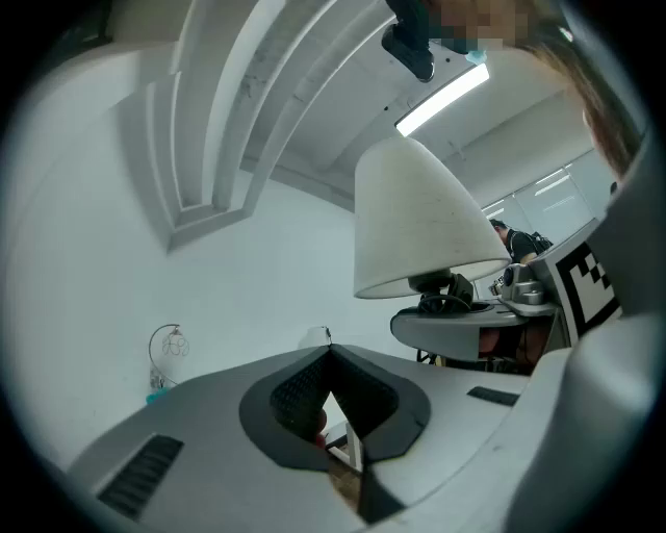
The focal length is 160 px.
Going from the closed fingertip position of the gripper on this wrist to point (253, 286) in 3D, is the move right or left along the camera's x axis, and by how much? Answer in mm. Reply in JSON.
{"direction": "left", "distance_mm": 569}

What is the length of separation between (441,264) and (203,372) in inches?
46.23

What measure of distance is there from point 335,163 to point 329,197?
0.843 meters

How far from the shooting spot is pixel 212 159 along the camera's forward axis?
72.6 cm

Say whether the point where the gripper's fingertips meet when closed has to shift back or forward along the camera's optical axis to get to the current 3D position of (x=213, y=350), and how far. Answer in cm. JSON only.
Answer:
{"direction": "forward", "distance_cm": 62.8}

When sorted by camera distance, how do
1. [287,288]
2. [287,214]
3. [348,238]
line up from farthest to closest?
[348,238]
[287,214]
[287,288]

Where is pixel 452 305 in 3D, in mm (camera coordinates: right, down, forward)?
(108, 35, 121)

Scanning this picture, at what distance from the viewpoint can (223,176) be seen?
77.4cm

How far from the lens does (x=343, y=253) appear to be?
1732mm

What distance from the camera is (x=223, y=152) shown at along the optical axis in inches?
25.34

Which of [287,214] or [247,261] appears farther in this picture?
[287,214]

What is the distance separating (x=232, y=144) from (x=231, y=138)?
0.098ft

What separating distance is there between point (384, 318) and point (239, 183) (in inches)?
82.88

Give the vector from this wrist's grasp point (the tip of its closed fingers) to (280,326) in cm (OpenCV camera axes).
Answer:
(-38.9, 36.9, 94.6)

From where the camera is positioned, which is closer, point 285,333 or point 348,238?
point 285,333

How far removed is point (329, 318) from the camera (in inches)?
52.79

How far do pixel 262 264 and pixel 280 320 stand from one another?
0.429 meters

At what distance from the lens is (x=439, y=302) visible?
0.128 metres

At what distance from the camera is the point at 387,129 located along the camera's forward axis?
70.18 inches

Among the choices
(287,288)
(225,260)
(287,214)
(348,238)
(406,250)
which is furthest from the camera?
(348,238)

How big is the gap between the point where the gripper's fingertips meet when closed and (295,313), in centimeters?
113.2

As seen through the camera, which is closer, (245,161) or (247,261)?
(247,261)

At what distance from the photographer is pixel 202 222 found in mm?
909

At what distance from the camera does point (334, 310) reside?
4.592ft

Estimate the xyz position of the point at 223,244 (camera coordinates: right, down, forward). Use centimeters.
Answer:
(-78.0, -16.6, 97.3)

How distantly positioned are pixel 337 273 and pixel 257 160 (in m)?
1.562

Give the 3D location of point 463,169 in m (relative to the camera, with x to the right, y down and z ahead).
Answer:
(2.296, -1.743, 2.033)
